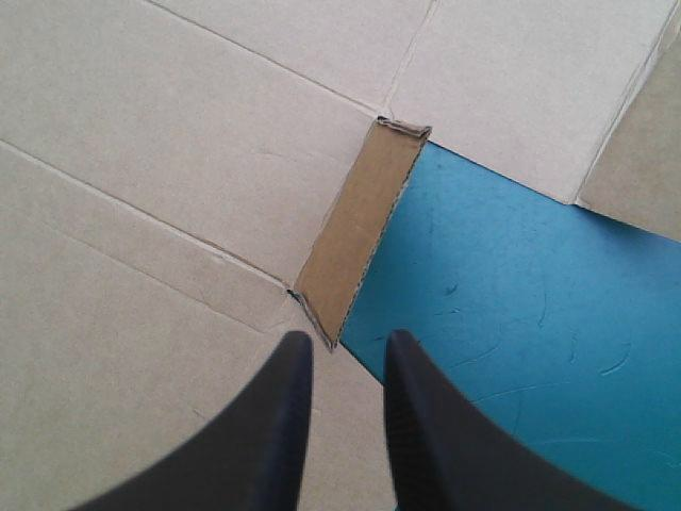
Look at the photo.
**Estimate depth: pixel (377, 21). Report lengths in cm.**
26.0

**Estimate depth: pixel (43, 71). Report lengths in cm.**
27.5

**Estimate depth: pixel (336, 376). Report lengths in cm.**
27.2

